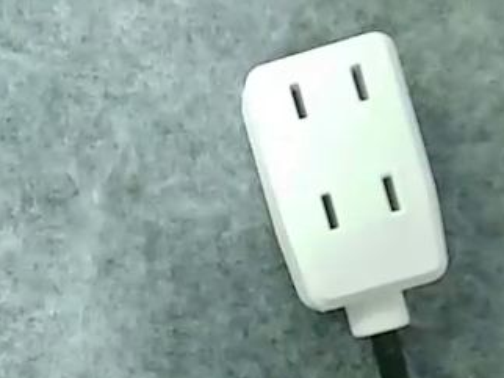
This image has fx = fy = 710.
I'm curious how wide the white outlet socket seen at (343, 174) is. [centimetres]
2.8 cm
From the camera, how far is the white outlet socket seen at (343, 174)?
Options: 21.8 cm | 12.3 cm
12.3 cm
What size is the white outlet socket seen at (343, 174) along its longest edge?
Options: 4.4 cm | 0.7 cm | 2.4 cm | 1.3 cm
4.4 cm
